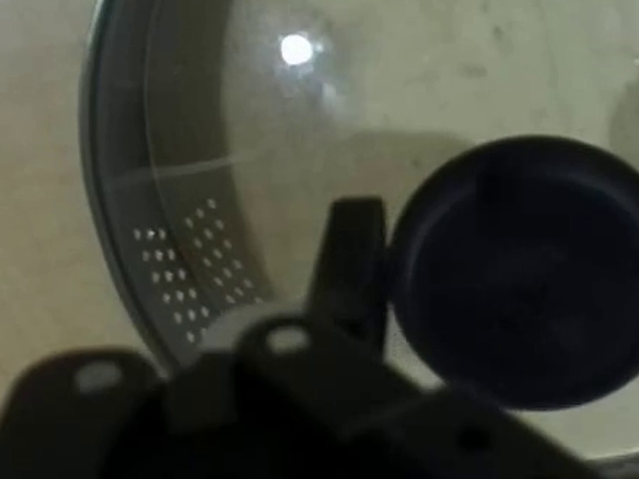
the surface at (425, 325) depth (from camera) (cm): 18.9
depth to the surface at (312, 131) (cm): 27.2
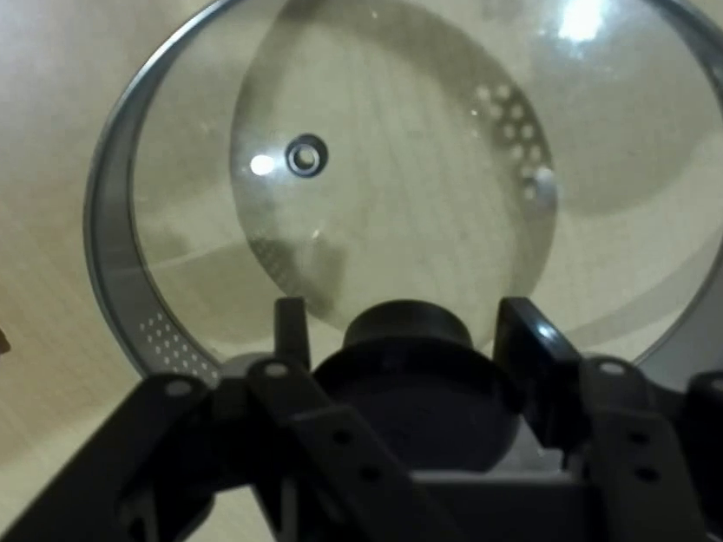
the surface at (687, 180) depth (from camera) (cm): 27.9
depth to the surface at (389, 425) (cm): 15.1
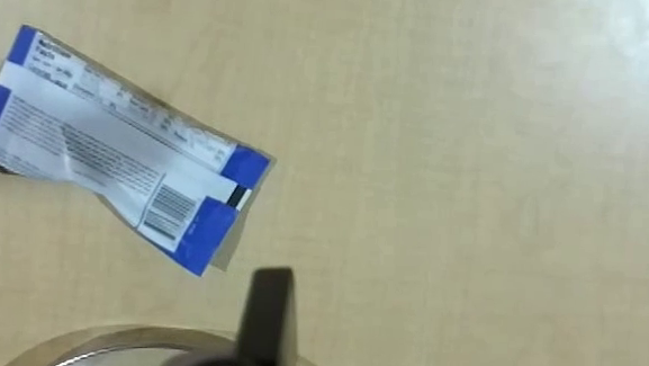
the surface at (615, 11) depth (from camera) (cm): 42.5
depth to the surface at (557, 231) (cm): 45.1
